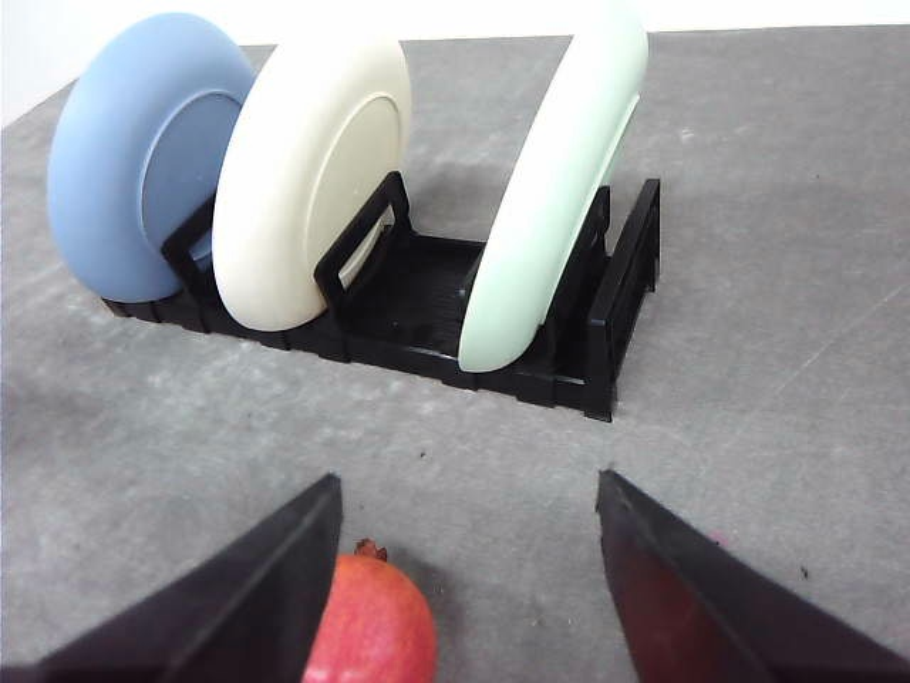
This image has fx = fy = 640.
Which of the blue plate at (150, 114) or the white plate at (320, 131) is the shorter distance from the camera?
The white plate
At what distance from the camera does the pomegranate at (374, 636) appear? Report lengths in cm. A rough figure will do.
24 centimetres
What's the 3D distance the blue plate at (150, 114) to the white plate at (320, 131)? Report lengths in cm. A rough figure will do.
13 centimetres
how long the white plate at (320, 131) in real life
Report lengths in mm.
167 millimetres
